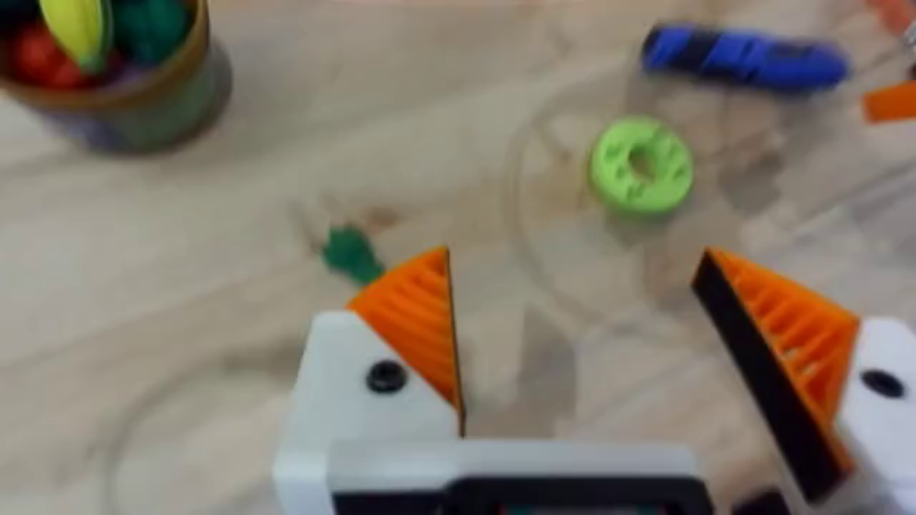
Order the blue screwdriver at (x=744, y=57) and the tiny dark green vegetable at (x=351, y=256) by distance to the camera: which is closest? tiny dark green vegetable
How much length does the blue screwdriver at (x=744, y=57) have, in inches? 8.1
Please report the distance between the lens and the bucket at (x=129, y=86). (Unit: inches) 12.1
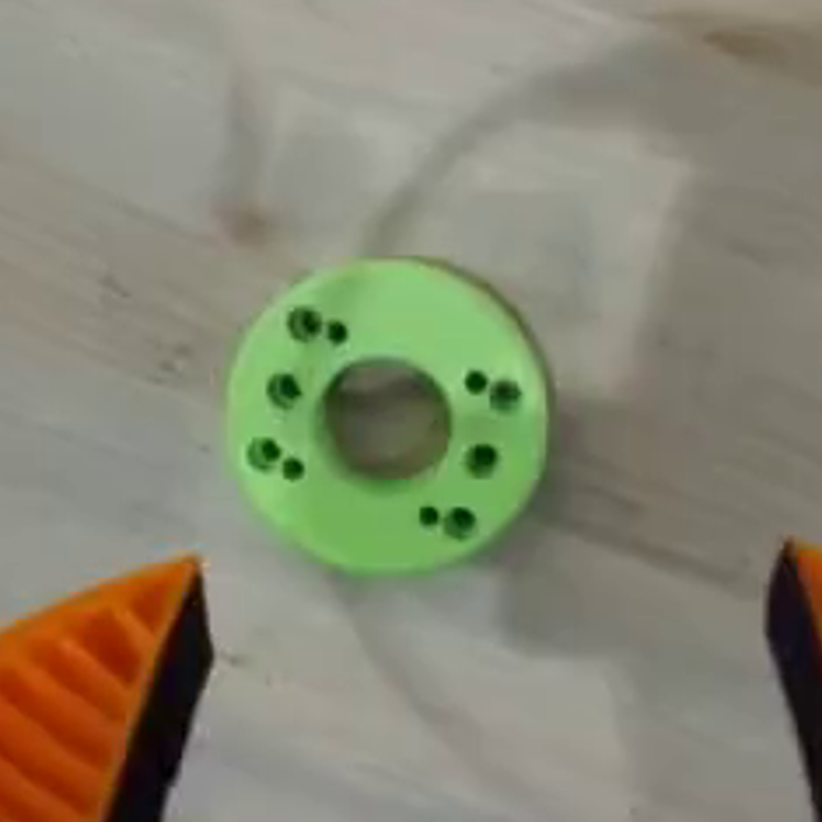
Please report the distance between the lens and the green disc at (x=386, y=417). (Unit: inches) 14.3
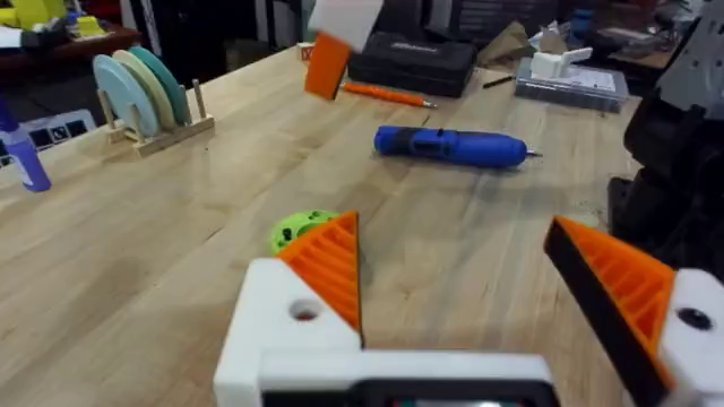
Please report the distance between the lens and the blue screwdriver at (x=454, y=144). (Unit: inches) 21.7
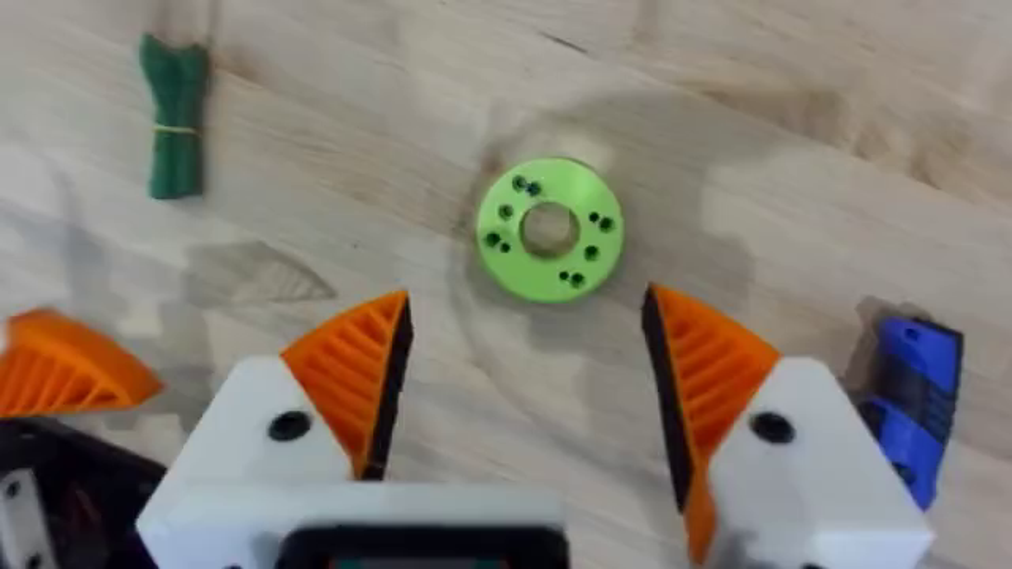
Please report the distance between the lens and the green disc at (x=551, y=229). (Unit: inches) 14.5
